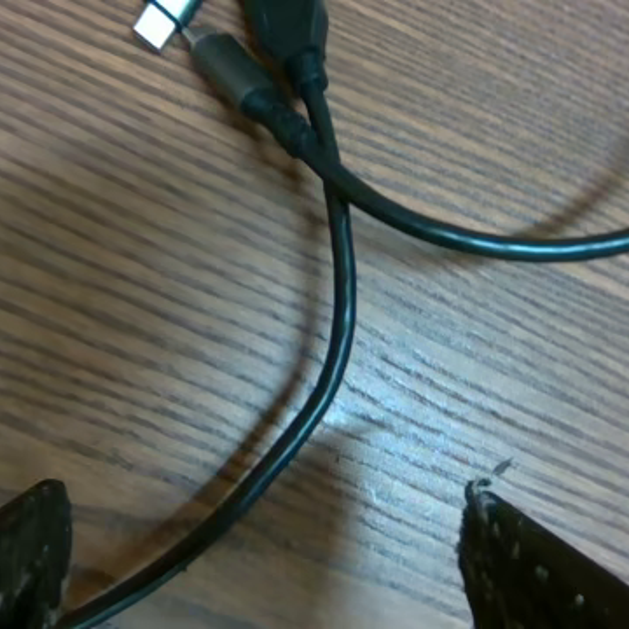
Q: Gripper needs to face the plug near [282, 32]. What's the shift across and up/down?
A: right by 2 millimeters; up by 73 millimeters
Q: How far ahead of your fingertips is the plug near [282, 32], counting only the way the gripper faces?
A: roughly 73 millimeters
